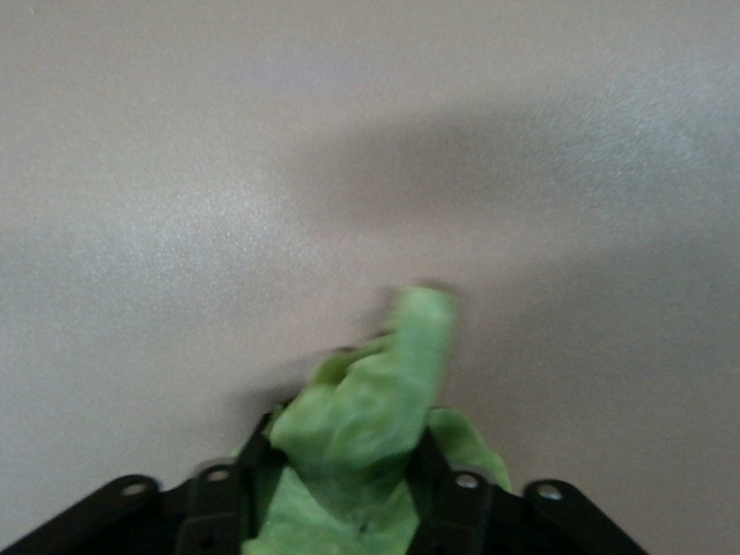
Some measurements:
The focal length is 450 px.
1. Depth to the green lettuce at pixel 372,393, please. Tell me briefly.
Somewhere near 130 mm.
2. Which of the surface at 480,507 and the surface at 28,165 is at the greater distance from the camera? Tell me briefly.
The surface at 28,165, by depth.
3. Check whether the distance from the camera to the surface at 363,412 exceeds 70 mm. Return a boolean.
True
4. Estimate how far from the lens the surface at 141,38 is. Tell me briefly.
About 134 mm.
5. Give the depth of the surface at 712,370 relative to the camera. Tell me briefly.
Around 147 mm.
6. What distance is the surface at 574,32 from the camera at? Answer in a sentence.
I'd estimate 131 mm.
7. From the camera, how far is the surface at 571,244? Tell me briefly.
Around 141 mm.
